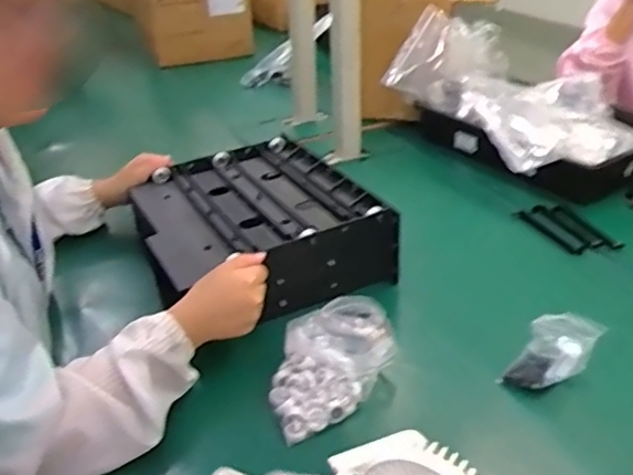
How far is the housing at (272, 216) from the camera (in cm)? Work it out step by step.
Edges: (157, 284), (398, 213)
True size ≈ 38.4 cm
Size in the image = √((398 − 157)² + (284 − 213)²) = 251 px
Focal length ≈ 630 px
Depth = focal length × true size / size in the image = 630 × 38.4 / 251 = 96.4 cm
